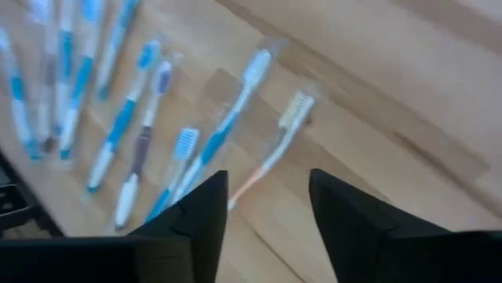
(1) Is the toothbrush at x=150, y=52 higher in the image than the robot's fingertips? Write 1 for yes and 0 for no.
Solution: 1
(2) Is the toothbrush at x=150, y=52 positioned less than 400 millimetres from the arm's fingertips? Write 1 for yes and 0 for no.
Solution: 1
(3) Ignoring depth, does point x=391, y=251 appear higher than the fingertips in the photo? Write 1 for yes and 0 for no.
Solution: 0
